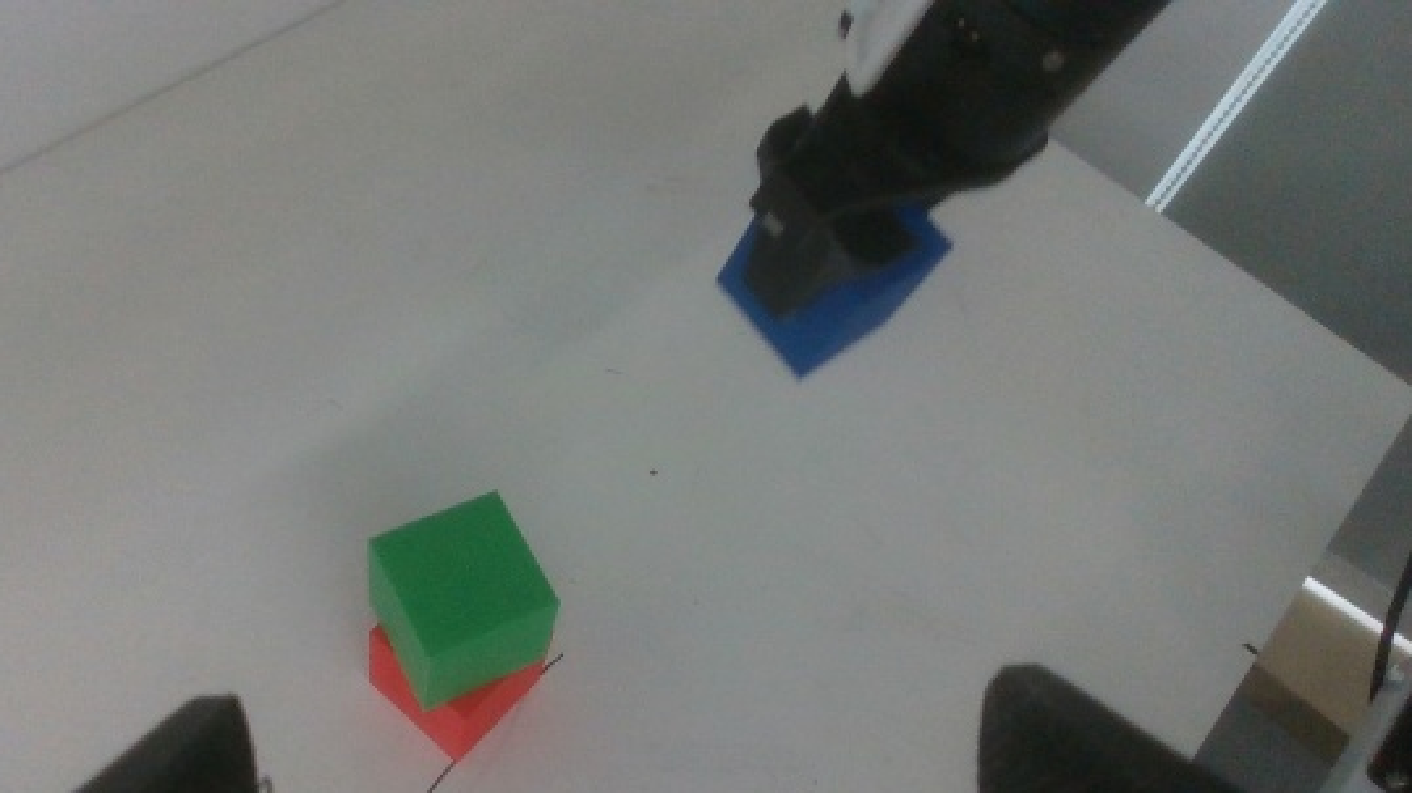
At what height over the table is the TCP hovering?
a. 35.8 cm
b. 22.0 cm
a.
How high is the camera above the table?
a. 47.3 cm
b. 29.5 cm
a.
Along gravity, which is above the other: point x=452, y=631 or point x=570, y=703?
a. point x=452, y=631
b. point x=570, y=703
a.
